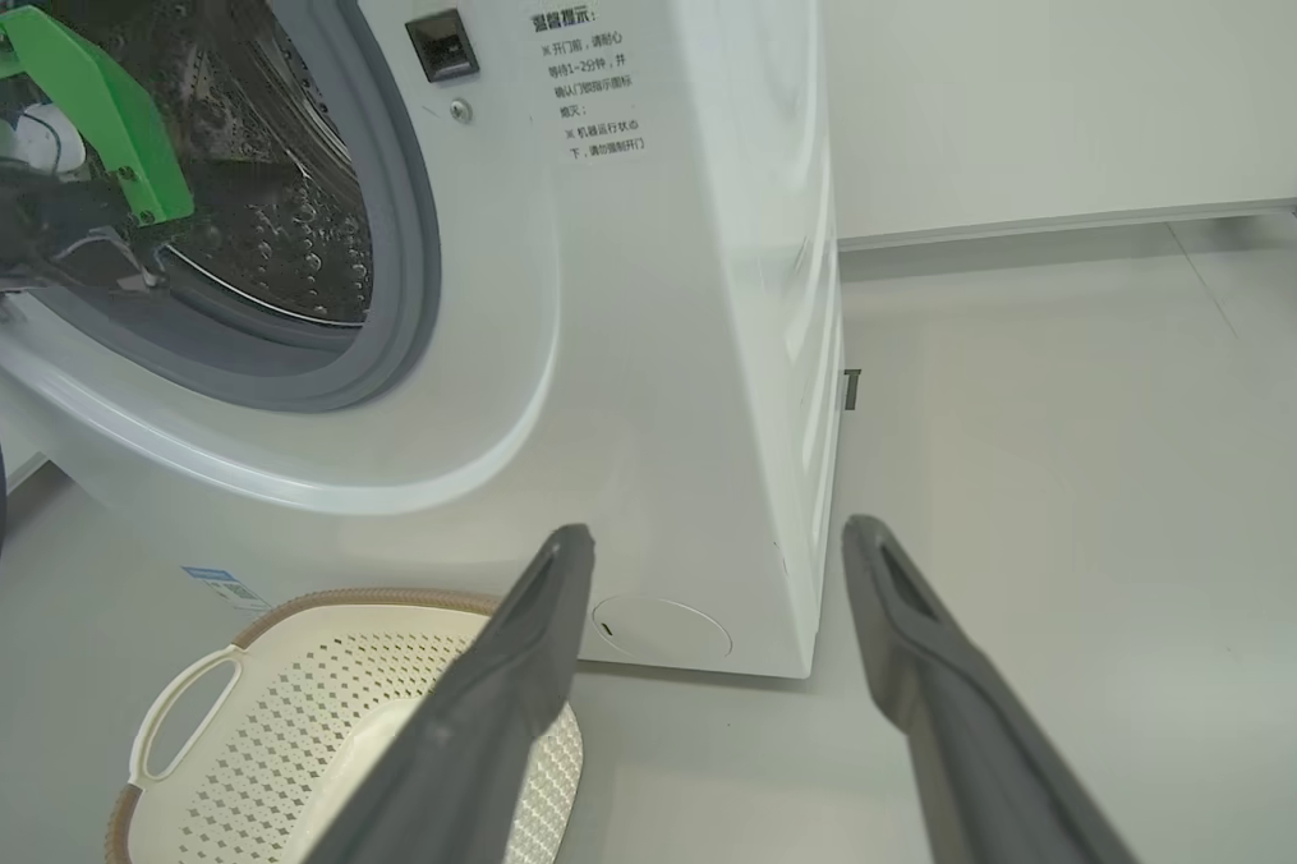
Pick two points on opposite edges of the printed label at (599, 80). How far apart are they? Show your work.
Actual size ≈ 3.5 cm
Edges: (544, 88), (642, 75)
Size in pixels = √((642 - 544)² + (88 - 75)²) = 99 px
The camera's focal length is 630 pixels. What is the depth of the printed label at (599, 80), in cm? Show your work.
Depth = focal length × actual size / size in pixels = 630 × 3.5 / 99 = 22.3 cm
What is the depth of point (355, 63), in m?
0.238
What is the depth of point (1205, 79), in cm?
73.3
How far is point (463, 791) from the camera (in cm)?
6.4
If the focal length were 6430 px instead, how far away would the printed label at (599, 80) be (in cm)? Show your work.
Depth = focal length × actual size / size in pixels = 6430 × 3.5 / 99 = 227.3 cm
